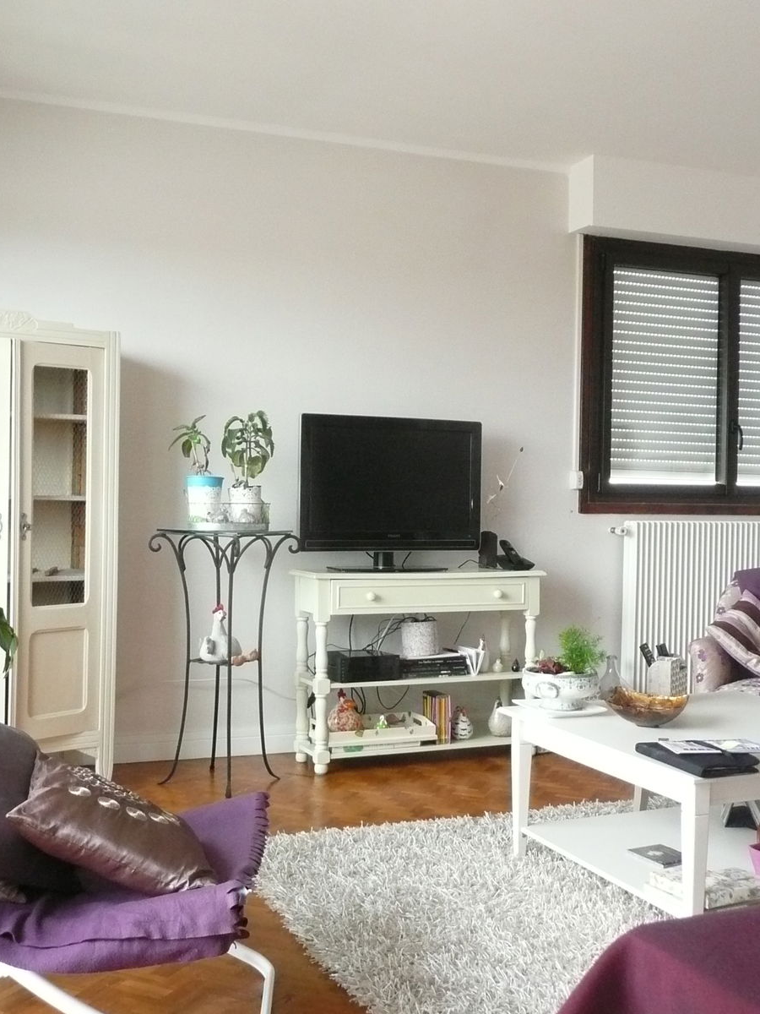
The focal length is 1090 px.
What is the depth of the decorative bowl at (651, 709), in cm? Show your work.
Edges: (603, 699), (684, 710)
Physical size ~ 23.1 cm
Size in the image = sqrt((684 - 603)**2 + (710 - 699)**2) = 82 px
Distance from the camera = focal length * physical size / size in the image = 1090 * 23.1 / 82 = 307.1 cm
